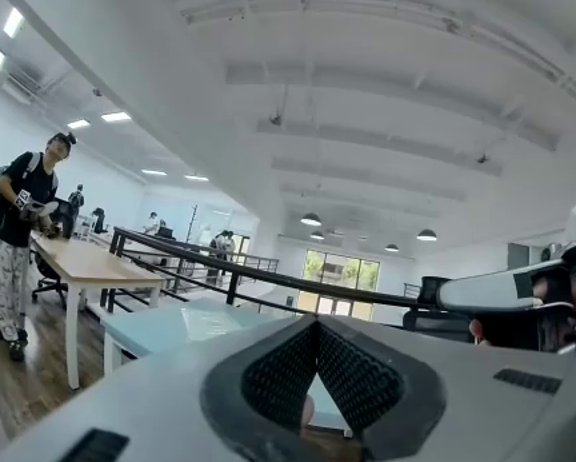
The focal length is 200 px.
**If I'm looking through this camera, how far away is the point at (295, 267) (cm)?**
Roughly 710 cm

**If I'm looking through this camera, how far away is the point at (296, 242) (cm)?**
Roughly 733 cm

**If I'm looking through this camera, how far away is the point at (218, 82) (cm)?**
Roughly 268 cm

